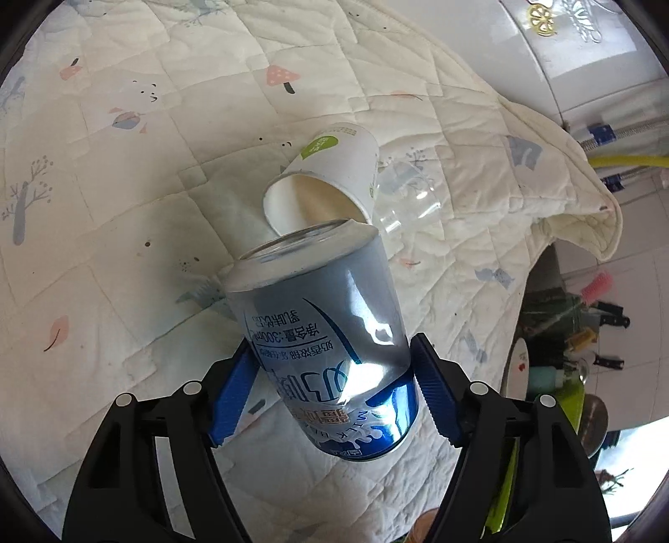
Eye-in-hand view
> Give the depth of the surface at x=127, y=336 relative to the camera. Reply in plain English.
It's about 10.2 cm away.
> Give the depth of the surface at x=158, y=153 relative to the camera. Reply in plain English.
It's about 12.6 cm away.
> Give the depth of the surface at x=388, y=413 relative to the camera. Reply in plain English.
It's about 9.5 cm away.
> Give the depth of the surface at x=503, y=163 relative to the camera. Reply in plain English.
It's about 21.1 cm away.
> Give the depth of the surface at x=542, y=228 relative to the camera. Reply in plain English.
It's about 29.1 cm away.
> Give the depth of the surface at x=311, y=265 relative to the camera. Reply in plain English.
It's about 7.8 cm away.
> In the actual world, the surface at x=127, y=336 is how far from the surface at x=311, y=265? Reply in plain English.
Roughly 11.5 cm in a straight line.
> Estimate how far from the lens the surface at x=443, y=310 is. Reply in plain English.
I'd say 27.0 cm.
